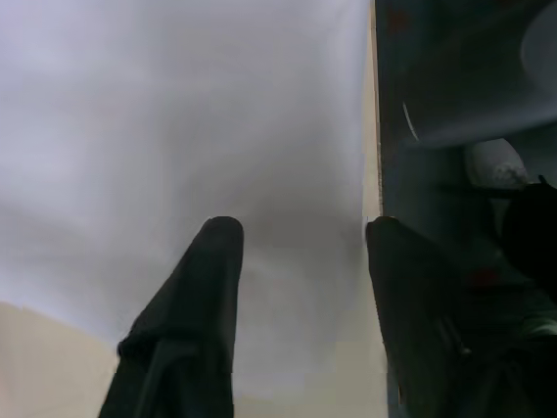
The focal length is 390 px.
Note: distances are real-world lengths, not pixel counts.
<question>Based on this photo, what's the distance between the spot at pixel x=118, y=369 and the spot at pixel x=353, y=171?</question>
<answer>roughly 73mm</answer>
<question>is the spot at pixel x=118, y=369 closer than 30mm to the camera</question>
<answer>no</answer>
<question>Tell me the distance between the spot at pixel x=480, y=168 and the spot at pixel x=406, y=138.</question>
<answer>Approximately 528mm.</answer>
<question>Is it more than 1300mm from the camera to the spot at pixel x=480, y=168?</question>
<answer>no</answer>
<question>Taking 200mm as the threshold, is the spot at pixel x=406, y=138 beyond it from the camera?</question>
<answer>yes</answer>
<question>I need to know: is the spot at pixel x=353, y=171 over 200mm from the camera?</question>
<answer>no</answer>
<question>What is the depth value of the spot at pixel x=511, y=398?</question>
<answer>66mm from the camera.</answer>
<question>What's the 3D distance the spot at pixel x=511, y=398 to the spot at pixel x=465, y=69?</question>
<answer>I get 269mm.</answer>
